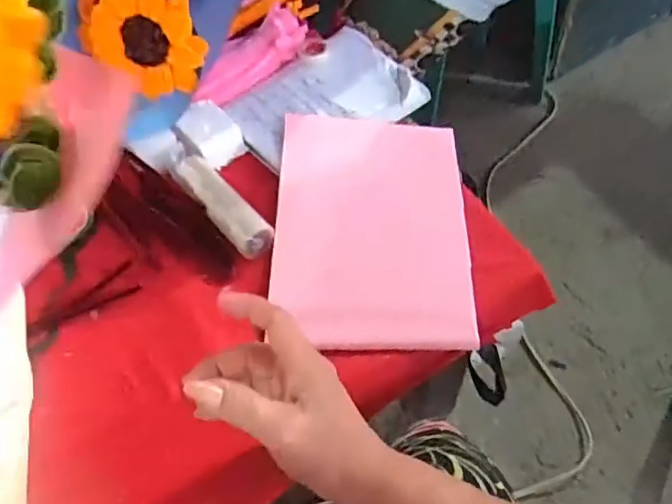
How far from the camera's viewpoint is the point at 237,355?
379mm

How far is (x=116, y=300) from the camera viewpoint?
535 mm

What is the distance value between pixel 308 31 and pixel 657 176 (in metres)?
0.893

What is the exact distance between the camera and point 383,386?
20.16 inches

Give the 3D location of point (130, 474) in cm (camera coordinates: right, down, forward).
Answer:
(-16.0, 17.3, 47.0)

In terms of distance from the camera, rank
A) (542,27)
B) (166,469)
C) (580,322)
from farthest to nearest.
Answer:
(542,27) → (580,322) → (166,469)

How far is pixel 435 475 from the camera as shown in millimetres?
322

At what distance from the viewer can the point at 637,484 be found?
0.899 m

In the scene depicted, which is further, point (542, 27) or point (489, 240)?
point (542, 27)

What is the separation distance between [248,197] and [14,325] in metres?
0.326

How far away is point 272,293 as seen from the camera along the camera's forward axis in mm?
535

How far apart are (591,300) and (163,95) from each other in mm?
823

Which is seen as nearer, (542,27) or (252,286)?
(252,286)

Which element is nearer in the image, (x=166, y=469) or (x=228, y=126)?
(x=166, y=469)

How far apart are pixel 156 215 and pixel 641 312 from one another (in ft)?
2.773

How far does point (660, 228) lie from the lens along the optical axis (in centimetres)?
125.0

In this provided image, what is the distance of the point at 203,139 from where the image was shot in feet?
2.015

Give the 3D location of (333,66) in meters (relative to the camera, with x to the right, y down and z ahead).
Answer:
(-0.003, -0.207, 0.674)

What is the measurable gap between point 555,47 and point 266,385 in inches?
43.07

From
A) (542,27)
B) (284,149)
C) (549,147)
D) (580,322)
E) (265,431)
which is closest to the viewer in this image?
(265,431)

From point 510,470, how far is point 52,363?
0.732 m

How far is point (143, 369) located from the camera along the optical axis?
506 millimetres

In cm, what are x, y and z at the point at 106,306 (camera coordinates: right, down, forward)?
(-20.2, 4.8, 53.2)
